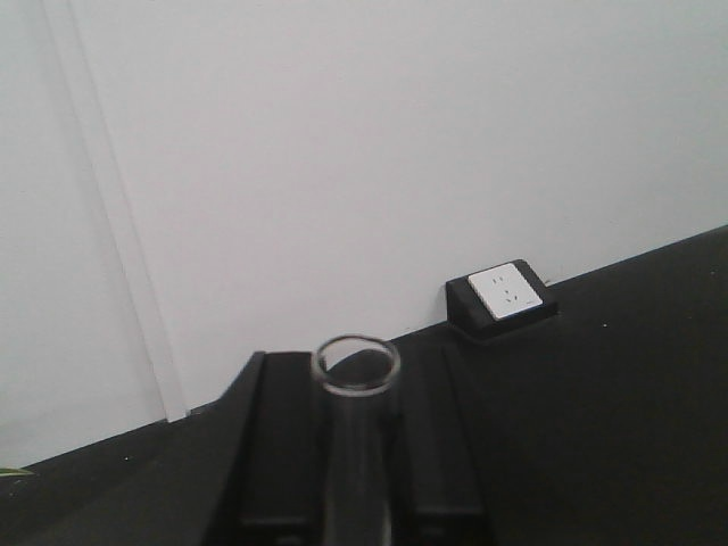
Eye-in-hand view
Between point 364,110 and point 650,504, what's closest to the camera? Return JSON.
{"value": "point 650,504"}

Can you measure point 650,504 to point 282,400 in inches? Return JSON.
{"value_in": 22.4}

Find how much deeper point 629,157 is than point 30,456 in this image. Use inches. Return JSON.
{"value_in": 10.9}

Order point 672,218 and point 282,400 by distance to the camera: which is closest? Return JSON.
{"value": "point 282,400"}

